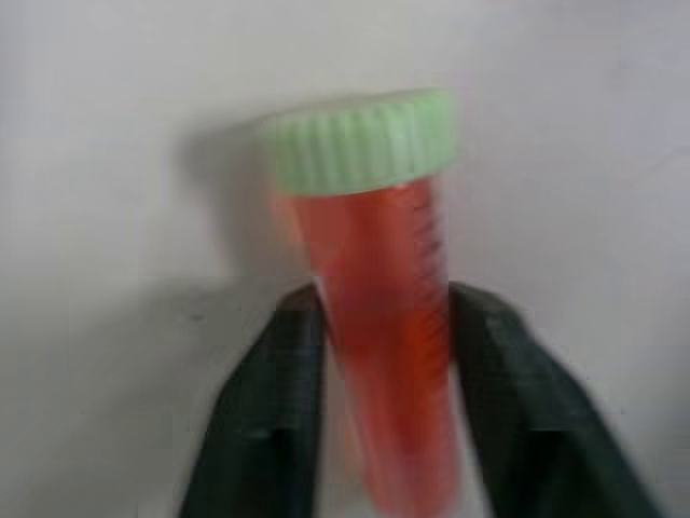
* **estimated depth of the spot at (194, 229):** 0.09 meters
* **the spot at (133, 78) range from camera:** 0.08 meters
* **the spot at (110, 105) distance from viewpoint:** 0.08 meters
* **the spot at (2, 103) depth:** 0.07 meters
